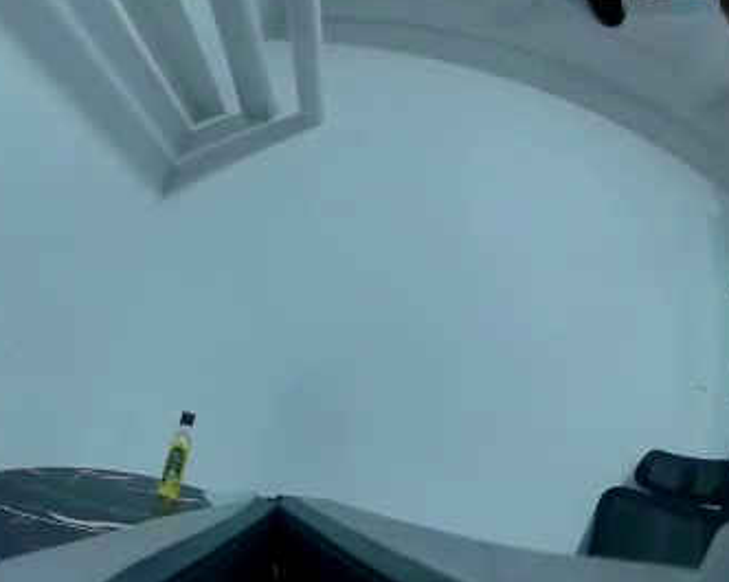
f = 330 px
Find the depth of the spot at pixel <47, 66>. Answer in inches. About 20.1 in
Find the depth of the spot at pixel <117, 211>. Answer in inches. About 35.5 in
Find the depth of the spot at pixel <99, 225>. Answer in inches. About 32.7 in
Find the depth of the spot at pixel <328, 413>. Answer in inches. About 37.6 in
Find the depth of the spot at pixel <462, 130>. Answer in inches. About 51.8 in
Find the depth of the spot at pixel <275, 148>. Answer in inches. About 48.3 in
